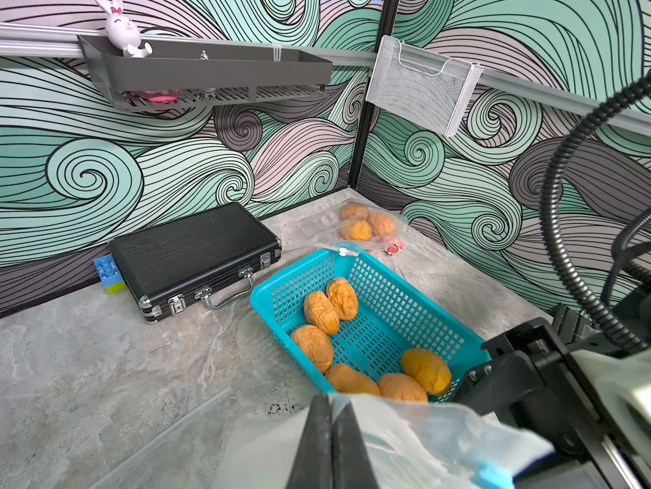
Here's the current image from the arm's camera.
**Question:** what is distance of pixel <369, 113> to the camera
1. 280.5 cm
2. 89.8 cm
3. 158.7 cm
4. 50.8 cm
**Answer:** 2

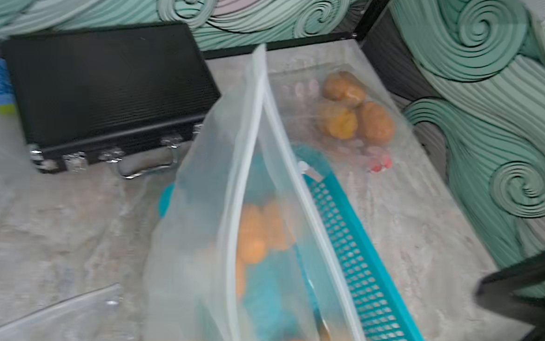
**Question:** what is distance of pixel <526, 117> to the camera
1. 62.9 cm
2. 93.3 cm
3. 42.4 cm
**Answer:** 1

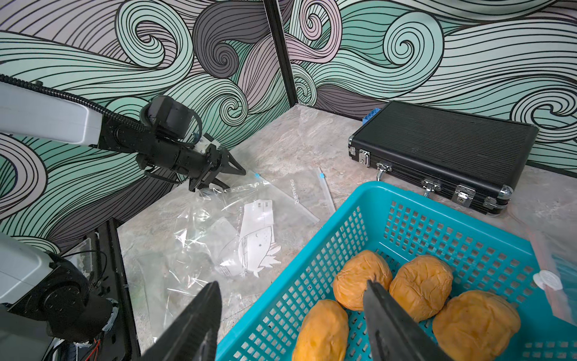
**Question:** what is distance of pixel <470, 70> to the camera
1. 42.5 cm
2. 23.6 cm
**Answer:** 1

